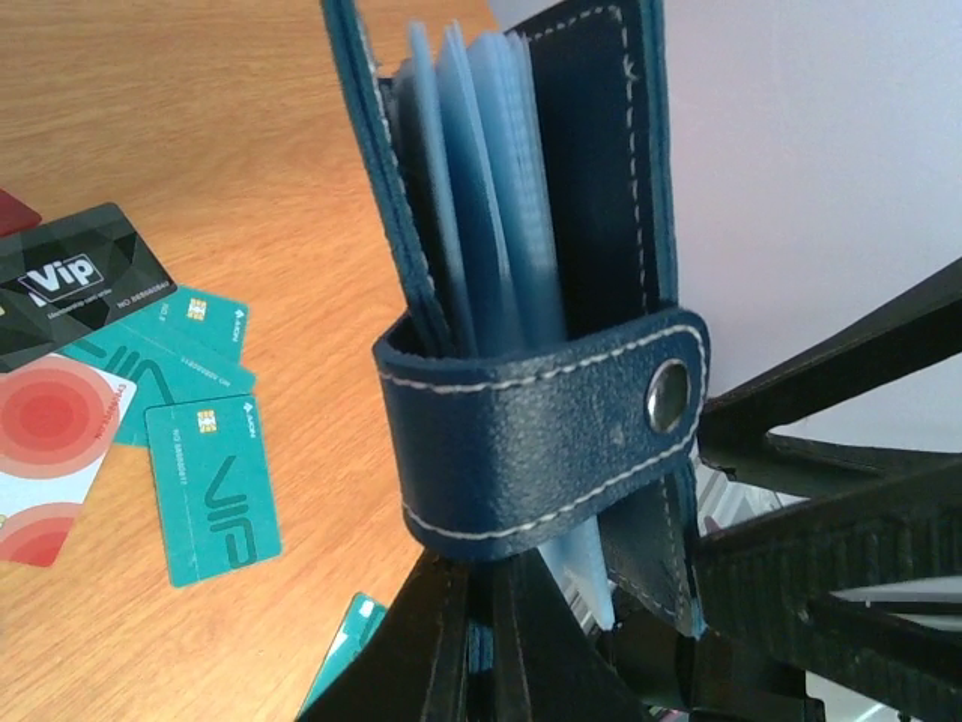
Taking depth into account, what's the distance between the blue VIP card at pixel 212,319 and the card holder at pixel 475,424? -> about 0.287 metres
What's the teal card at pixel 212,477's width? -> about 0.053 metres
Tell me how far into the scene the teal card at pixel 212,477 sits, measured from the camera. -> about 0.292 metres
how big is the teal card at pixel 212,477 lengthwise -> about 0.085 metres
Work out how far the blue VIP card at pixel 212,319 is from the camera's viewpoint. -> about 0.311 metres
what depth is the card holder at pixel 475,424 at -> about 0.062 metres
